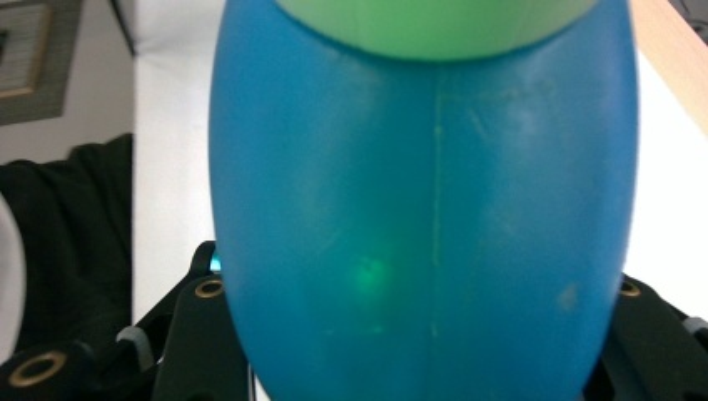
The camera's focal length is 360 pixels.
Relative to the camera, the spot at pixel (x=96, y=249) sits at a depth of 0.314 m.
The segment joining the spot at pixel (x=677, y=154) and the bottle at pixel (x=418, y=208) has a length of 0.380 m.
The spot at pixel (x=189, y=249) is farther from the camera than the spot at pixel (x=483, y=348) by 0.243 m.
